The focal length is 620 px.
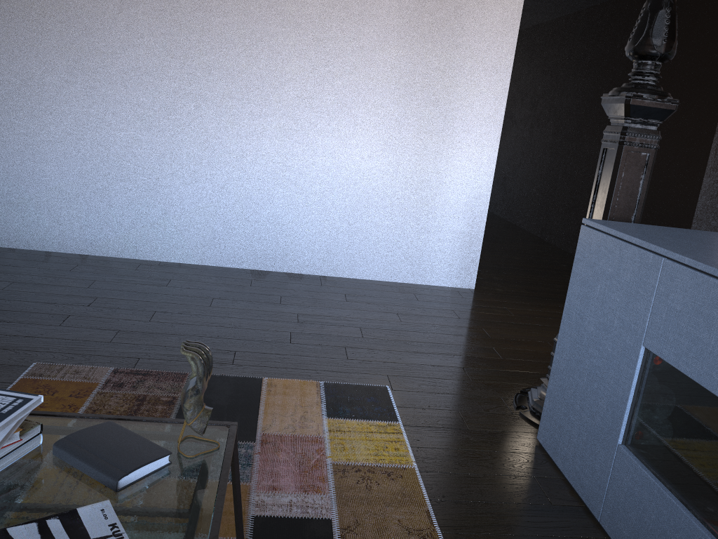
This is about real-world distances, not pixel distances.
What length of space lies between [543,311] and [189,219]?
7.82 feet

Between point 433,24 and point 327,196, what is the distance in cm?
127

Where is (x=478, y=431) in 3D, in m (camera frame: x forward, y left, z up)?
(2.32, -0.45, -0.59)

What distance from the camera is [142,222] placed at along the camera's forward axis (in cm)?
403

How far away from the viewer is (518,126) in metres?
7.97

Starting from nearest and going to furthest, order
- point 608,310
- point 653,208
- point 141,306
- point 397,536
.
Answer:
point 397,536
point 608,310
point 141,306
point 653,208

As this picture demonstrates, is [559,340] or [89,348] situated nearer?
[559,340]

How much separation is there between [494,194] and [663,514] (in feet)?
24.2

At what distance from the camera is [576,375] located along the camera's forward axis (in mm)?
2044

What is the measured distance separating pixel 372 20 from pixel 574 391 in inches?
108

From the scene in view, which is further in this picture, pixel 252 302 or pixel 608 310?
pixel 252 302

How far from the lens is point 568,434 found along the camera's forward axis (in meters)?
2.06

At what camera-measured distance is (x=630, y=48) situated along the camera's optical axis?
220 centimetres

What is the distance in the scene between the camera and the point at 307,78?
154 inches

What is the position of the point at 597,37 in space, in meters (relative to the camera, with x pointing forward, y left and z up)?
(6.09, -2.33, 2.31)

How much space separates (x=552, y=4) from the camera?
6.41 metres

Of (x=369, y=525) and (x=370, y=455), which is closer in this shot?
(x=369, y=525)

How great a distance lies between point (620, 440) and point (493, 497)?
421mm

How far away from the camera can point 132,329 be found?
2.89 metres

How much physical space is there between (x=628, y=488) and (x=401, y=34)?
3070 millimetres

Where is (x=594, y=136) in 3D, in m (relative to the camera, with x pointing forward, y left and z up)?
(5.97, -2.26, 1.32)

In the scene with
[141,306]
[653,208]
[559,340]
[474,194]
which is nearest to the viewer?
[559,340]

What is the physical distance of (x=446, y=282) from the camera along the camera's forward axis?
436 centimetres
